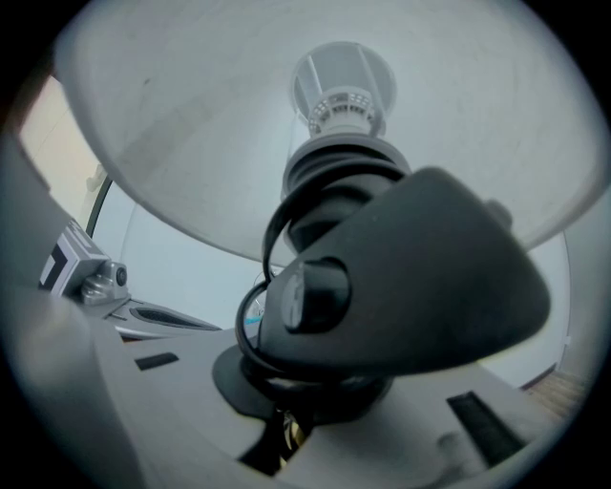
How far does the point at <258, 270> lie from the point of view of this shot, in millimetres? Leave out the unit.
1012
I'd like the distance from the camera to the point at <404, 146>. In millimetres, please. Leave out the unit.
999
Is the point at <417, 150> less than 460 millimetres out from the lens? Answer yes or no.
no
